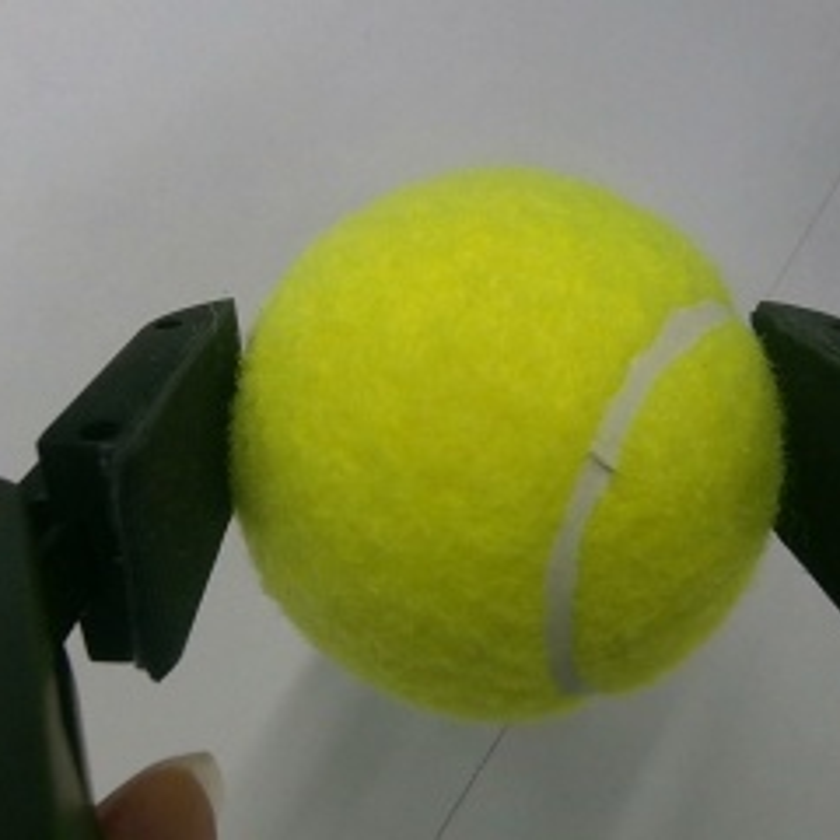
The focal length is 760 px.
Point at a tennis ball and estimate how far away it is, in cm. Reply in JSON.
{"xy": [509, 411], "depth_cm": 7.7}
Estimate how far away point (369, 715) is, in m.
0.16
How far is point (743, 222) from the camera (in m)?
0.21
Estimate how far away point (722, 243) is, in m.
0.21
